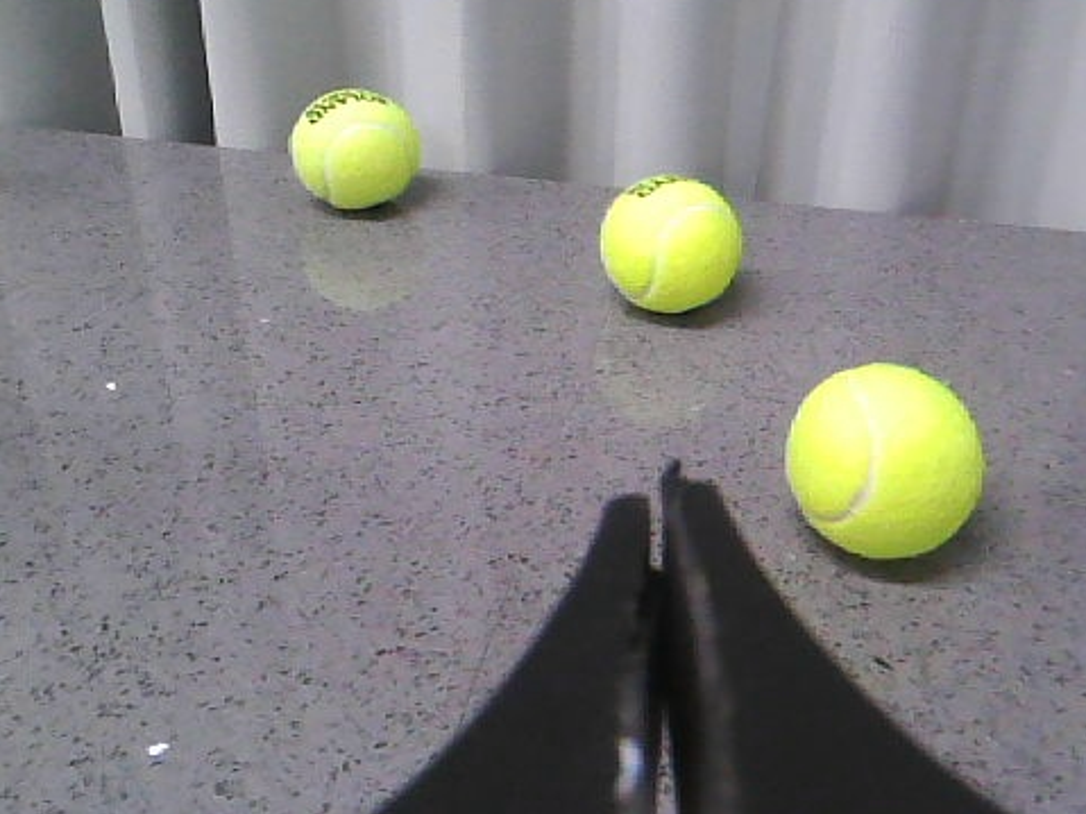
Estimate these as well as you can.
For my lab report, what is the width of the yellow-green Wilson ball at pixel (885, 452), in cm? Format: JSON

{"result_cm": 6.5}

